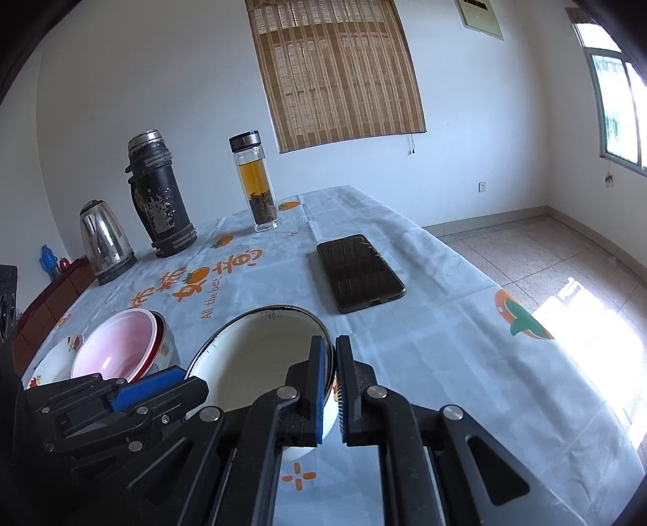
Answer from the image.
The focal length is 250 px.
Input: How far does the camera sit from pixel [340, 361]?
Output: Looks like 9.9 cm.
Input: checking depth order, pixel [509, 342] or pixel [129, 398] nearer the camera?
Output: Pretty sure it's pixel [129, 398].
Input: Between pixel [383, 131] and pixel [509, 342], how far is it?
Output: approx 189.6 cm
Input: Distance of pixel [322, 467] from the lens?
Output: About 12.2 cm.
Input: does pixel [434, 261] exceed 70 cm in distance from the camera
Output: no
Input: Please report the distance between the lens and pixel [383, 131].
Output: 162.3 cm from the camera.
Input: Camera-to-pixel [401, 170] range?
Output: It's roughly 178.1 cm from the lens.
